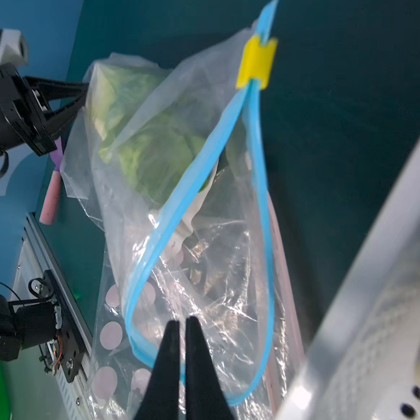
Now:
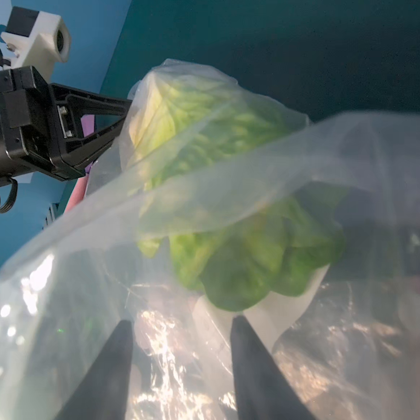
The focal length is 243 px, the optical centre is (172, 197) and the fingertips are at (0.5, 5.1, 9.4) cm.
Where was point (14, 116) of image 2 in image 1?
[6, 95]
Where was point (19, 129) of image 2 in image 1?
[12, 102]
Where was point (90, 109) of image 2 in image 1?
[55, 94]
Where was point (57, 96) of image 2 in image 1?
[31, 84]
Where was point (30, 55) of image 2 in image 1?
[3, 58]
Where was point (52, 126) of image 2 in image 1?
[31, 104]
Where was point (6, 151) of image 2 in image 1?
[4, 119]
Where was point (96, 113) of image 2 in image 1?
[60, 97]
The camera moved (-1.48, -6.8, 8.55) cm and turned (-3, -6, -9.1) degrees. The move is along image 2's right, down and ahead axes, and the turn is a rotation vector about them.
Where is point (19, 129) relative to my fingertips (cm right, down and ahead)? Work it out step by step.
Same point in image 1: (12, 102)
Lens distortion: small, but non-square pixels can throw off triangulation
Depth ≈ 17.7 cm
Right of the camera ≈ -11.2 cm
Down from the camera ≈ -4.6 cm
Offset = (right, down, depth) − fingertips = (-11.2, -4.6, 17.7) − (0.5, 5.1, 9.4) = (-11.7, -9.7, 8.3) cm
Would closing now pinch that exact spot? no
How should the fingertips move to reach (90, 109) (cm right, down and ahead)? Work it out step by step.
Same point in image 1: (55, 94)
Lens distortion: small, but non-square pixels can throw off triangulation
Depth ≈ 21.2 cm
Right of the camera ≈ -7.1 cm
Down from the camera ≈ -7.1 cm
Offset = (right, down, depth) − fingertips = (-7.1, -7.1, 21.2) − (0.5, 5.1, 9.4) = (-7.6, -12.2, 11.8) cm
Would closing now pinch that exact spot? no
